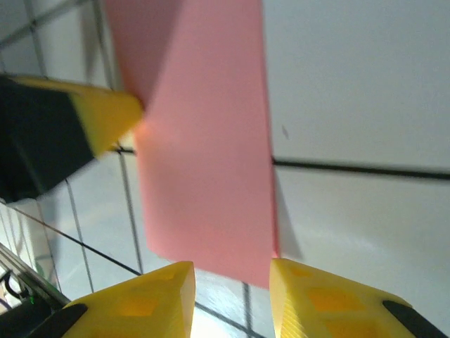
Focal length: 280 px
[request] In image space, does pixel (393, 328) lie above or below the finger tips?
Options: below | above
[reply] below
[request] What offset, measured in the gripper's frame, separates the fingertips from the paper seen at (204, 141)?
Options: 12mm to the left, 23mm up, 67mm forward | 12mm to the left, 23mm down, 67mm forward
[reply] 12mm to the left, 23mm up, 67mm forward
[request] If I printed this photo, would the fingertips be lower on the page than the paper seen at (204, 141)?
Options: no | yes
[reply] yes
